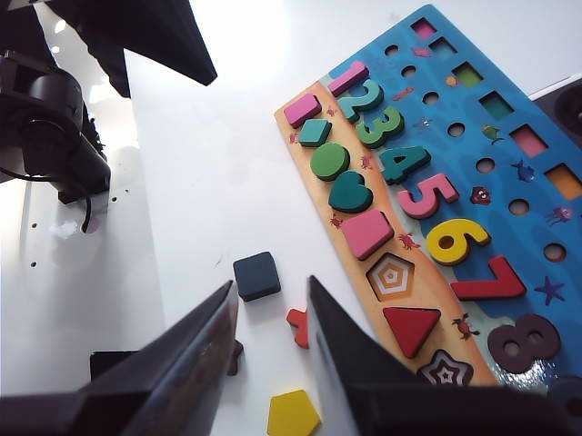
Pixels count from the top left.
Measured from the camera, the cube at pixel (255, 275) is 32.7 cm away.
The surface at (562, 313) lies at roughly 24.6 cm from the camera.
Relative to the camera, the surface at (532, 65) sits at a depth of 36.1 cm.
